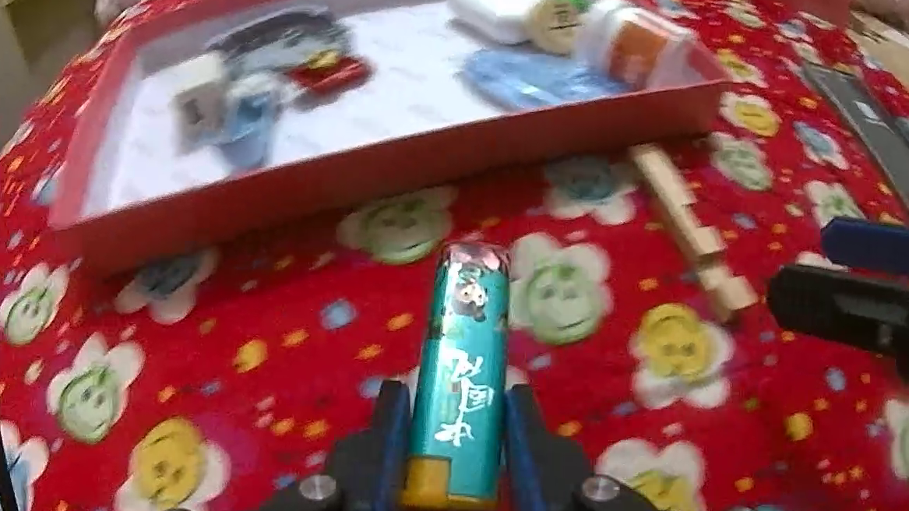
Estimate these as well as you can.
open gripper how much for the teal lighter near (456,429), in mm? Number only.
21
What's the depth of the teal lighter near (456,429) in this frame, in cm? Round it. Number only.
11
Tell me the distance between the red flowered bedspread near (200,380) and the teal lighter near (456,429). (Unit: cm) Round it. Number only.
8
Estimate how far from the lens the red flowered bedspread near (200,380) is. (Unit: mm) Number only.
129
